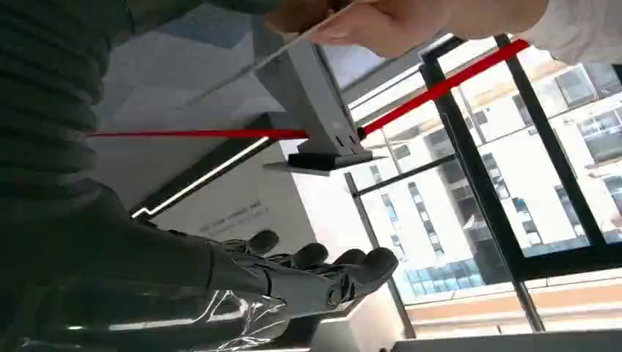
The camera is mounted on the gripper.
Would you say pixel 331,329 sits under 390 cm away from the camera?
yes
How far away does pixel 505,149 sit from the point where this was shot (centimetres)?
298.2 cm
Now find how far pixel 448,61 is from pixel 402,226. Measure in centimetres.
187.3 cm
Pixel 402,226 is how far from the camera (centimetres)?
372.9 cm
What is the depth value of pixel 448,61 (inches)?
129.1 in
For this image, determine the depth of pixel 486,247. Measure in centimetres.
322.3 cm
